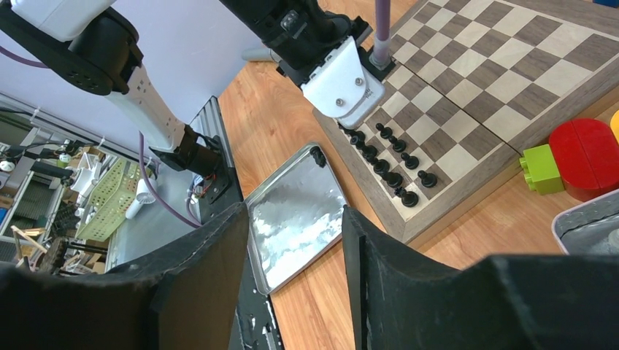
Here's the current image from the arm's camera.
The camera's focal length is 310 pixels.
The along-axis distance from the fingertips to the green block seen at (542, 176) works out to 0.080 m.
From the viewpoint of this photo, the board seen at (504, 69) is 0.322 m away.
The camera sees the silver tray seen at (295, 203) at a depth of 0.485 m.
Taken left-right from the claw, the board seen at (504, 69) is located 0.210 m to the right.
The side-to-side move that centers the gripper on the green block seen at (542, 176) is 0.200 m to the right.
